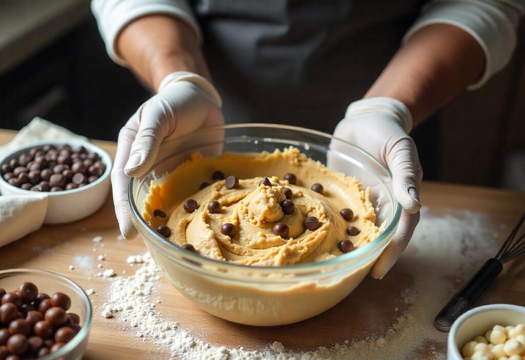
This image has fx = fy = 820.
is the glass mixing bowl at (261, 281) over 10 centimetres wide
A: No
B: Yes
B
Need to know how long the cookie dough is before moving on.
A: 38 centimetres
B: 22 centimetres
B
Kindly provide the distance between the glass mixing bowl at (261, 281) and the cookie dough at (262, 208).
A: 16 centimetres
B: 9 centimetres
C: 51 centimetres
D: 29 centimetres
B
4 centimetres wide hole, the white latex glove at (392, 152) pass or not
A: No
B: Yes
A
